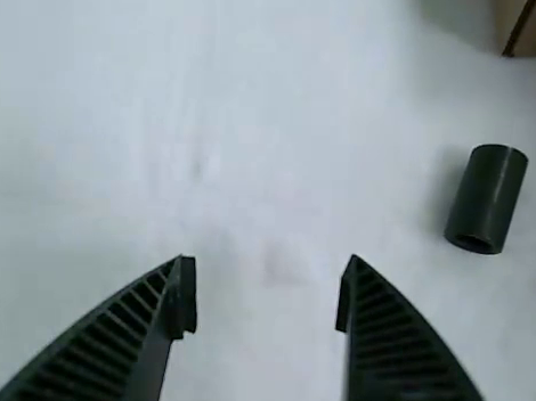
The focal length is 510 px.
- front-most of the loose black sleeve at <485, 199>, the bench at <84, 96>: the loose black sleeve
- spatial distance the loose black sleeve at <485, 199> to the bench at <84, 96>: 165 mm
